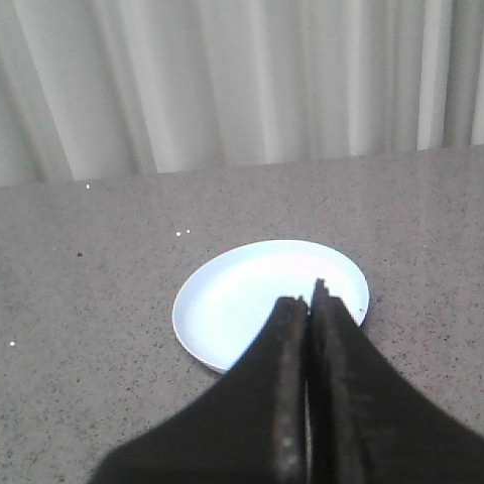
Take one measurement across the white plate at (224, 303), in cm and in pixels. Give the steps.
True size ≈ 18.2 cm
Edge pixels: (175, 328), (356, 266)
Apparent size = √((356 − 175)² + (328 − 266)²) = 191 px
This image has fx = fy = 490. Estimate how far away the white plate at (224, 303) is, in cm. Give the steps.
Depth = focal length × true size ÷ apparent size = 490 × 18.2 ÷ 191 = 46.7 cm
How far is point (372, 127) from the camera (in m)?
0.76
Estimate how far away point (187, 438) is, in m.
0.06
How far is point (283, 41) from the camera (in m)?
0.68
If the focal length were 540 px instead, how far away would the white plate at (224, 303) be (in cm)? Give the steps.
Depth = focal length × true size ÷ apparent size = 540 × 18.2 ÷ 191 = 51.5 cm
